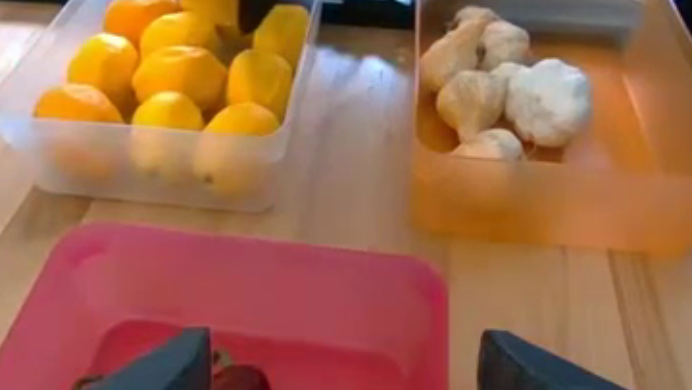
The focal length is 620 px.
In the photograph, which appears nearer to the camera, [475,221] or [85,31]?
[475,221]

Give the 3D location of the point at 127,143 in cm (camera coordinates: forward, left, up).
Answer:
(36.9, 13.2, 3.1)

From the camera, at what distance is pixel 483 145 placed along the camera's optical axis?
1.300ft

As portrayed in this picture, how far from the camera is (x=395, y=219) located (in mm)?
407

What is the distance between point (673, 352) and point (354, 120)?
0.260 m

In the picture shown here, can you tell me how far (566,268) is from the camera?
38.5 centimetres

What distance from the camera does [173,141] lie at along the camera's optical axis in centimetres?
36.5

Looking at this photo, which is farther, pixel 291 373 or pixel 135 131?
pixel 135 131

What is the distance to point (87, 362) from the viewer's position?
1.011 feet

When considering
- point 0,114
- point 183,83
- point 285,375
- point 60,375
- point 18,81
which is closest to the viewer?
point 60,375

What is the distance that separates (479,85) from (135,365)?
39.4 centimetres

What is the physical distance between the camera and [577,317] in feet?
1.174

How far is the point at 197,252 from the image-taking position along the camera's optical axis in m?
0.300

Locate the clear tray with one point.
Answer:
(35, 133)

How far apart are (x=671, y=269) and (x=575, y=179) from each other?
9.3cm

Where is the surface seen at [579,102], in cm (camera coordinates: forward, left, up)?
(43.6, -15.2, 5.9)

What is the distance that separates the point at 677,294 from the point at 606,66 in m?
0.239

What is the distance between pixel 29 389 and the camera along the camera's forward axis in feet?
0.847
